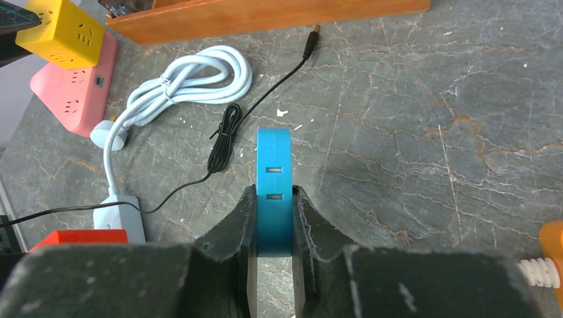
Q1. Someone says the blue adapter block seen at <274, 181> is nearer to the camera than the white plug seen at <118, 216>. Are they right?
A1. Yes.

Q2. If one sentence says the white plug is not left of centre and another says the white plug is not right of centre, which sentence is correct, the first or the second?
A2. The second.

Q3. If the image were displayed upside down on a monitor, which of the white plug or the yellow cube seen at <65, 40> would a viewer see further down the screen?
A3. The yellow cube.

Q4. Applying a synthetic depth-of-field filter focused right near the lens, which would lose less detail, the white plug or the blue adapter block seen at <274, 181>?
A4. The blue adapter block.

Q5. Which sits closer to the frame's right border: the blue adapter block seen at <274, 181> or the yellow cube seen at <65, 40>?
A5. The blue adapter block.

